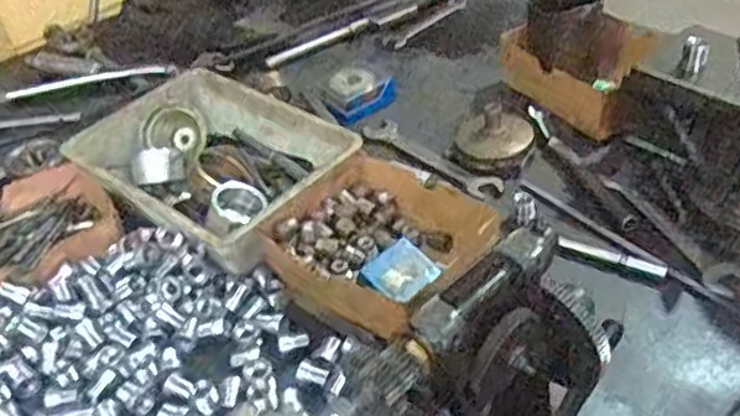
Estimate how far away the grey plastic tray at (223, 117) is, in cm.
70.6
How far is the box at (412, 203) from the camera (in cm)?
61.7
